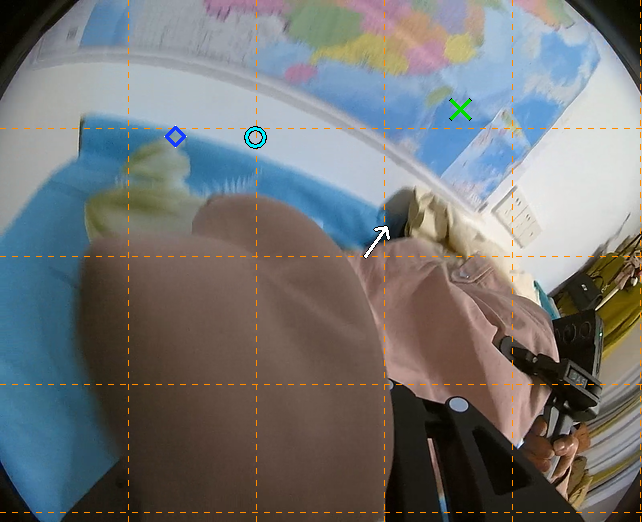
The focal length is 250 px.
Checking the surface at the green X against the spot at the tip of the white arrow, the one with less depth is the surface at the green X.
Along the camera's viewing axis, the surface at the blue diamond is 249 millimeters out.
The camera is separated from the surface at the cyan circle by 284 millimeters.
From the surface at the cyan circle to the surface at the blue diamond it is 113 millimeters.
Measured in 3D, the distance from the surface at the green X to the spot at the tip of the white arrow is 240 millimeters.
